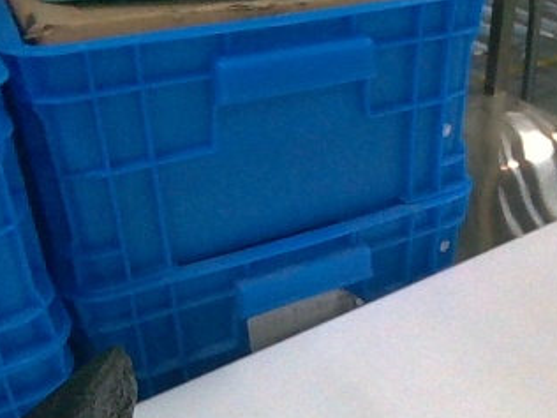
How far into the scene is the spot at (32,37), counting from the camera (inches)? Round it. Leave out the unit.
Answer:
16
The spot at (291,48) to the spot at (99,291), how far (inches)? Round it. Leave out the unit.
Answer:
8
Along the viewing direction, how far away is the spot at (99,291) (inches)? Round it. Leave out the unit.
Answer:
18
Which is the more faraway one, the spot at (106,64) or the spot at (178,251)?
Answer:
spot at (178,251)
Estimate the distance from the camera to the spot at (291,48). Report lengths in inches. Round it. Leave out the unit.
Answer:
17
Between the spot at (337,44) and the spot at (178,251), how far is it (inches)? Round it. Leave out the unit.
Answer:
7
distance from camera to the spot at (337,44) (inches)? Round it. Leave out the unit.
Answer:
18
